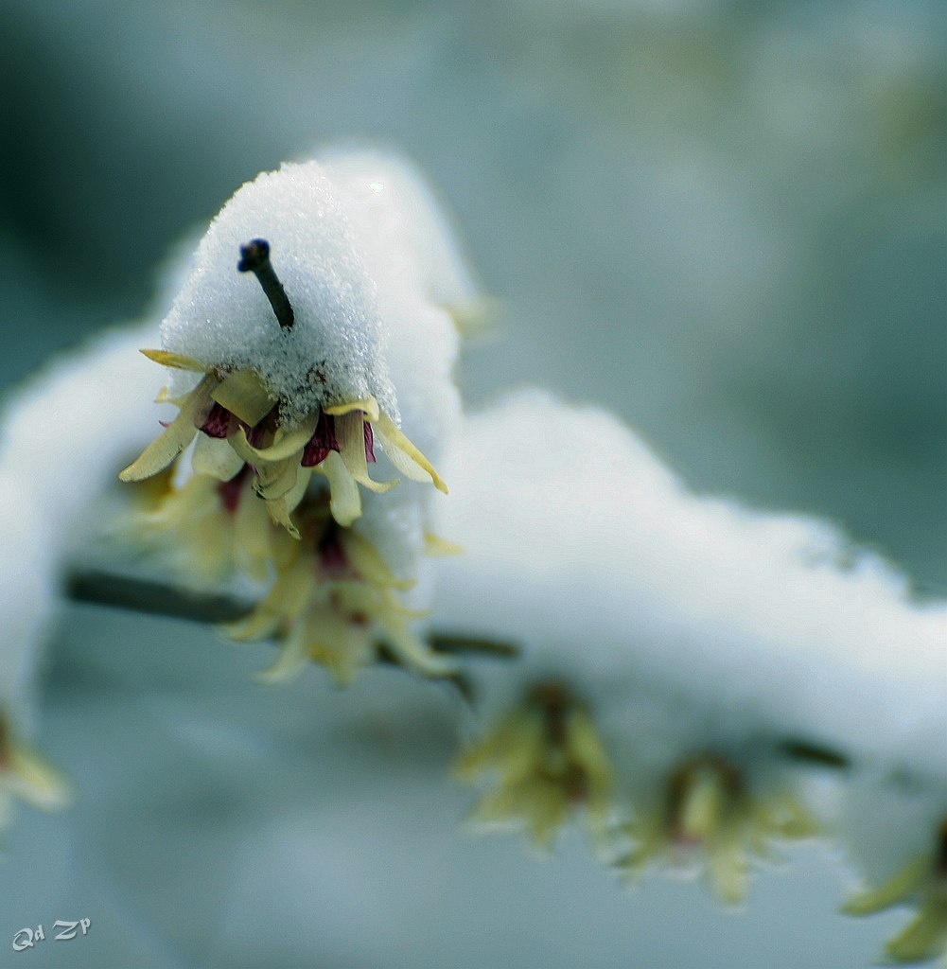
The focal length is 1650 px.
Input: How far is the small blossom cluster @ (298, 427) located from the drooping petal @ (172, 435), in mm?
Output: It's about 11mm.
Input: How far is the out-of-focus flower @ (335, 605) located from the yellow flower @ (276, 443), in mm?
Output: It's about 34mm.
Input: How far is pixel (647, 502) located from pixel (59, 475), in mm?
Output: It's about 74mm.
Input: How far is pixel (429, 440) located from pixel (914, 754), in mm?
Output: It's about 70mm.
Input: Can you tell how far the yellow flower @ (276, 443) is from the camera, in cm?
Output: It's roughly 12.7cm from the lens.
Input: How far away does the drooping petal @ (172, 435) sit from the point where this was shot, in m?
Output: Around 0.130m.
